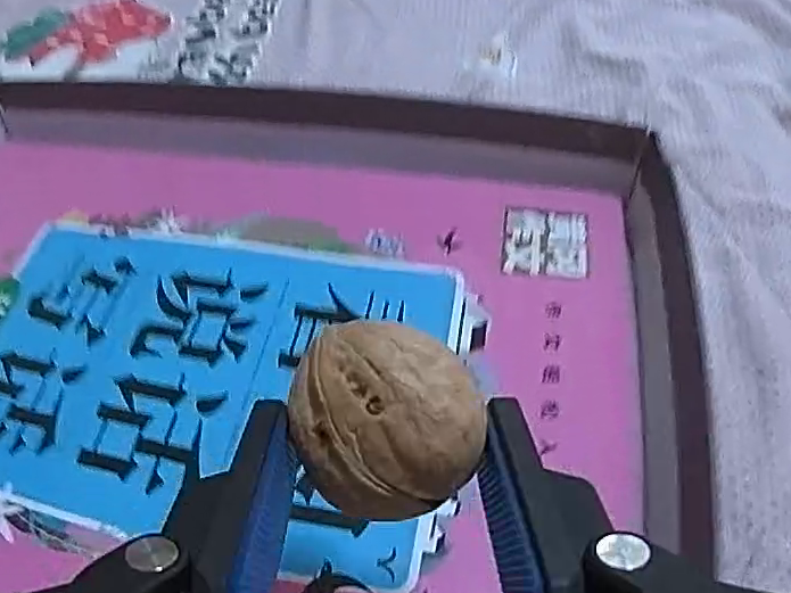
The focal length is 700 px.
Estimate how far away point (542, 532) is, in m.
0.079
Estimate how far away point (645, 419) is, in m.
0.192
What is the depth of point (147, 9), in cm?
40.1
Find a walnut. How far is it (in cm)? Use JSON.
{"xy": [386, 412], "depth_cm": 10.4}
